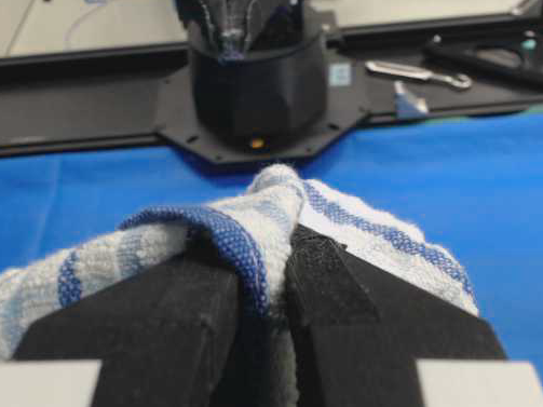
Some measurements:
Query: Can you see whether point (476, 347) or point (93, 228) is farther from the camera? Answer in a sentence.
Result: Of point (476, 347) and point (93, 228), the more distant from the viewpoint is point (93, 228).
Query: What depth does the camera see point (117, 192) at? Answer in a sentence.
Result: The camera depth at point (117, 192) is 23.3 inches.
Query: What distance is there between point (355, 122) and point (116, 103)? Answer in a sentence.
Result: Taking depth into account, point (355, 122) and point (116, 103) are 10.3 inches apart.
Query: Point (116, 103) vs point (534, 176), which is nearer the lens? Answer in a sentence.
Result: Point (116, 103) and point (534, 176) differ in depth, and the closer of them is point (534, 176).
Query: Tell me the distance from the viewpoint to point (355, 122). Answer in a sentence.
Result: Seen from the camera, point (355, 122) lies at a depth of 24.4 inches.
